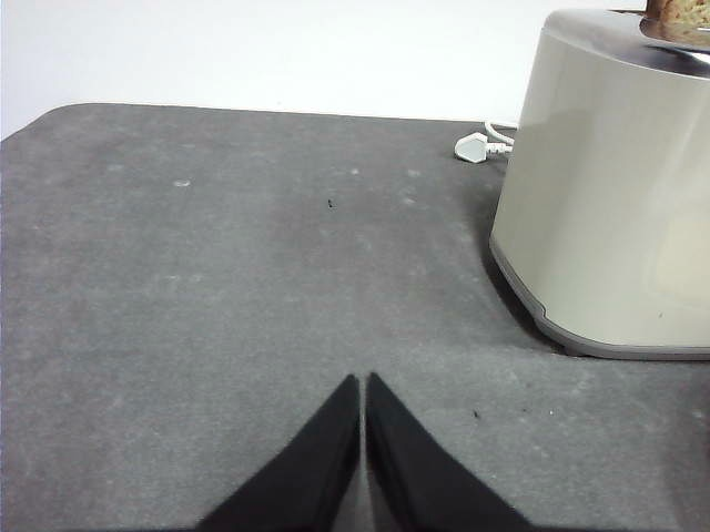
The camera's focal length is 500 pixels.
Who's closer to the camera, the white plug seen at x=476, y=147 or the point at x=567, y=122?
A) the white plug seen at x=476, y=147 B) the point at x=567, y=122
B
Estimate the real-world distance between the point at x=38, y=123 and the white plug seen at x=476, y=147.
A) 26.2 cm B) 51.8 cm C) 13.3 cm D) 6.7 cm
B
If I drew a straight line from the point at x=467, y=213 to the point at x=567, y=122, how long would it be?
A) 71.4 cm B) 21.0 cm C) 38.7 cm
B
Estimate the true distance between the point at x=553, y=460 and the point at x=629, y=124.
A) 5.7 cm B) 9.8 cm C) 16.8 cm D) 3.3 cm
C
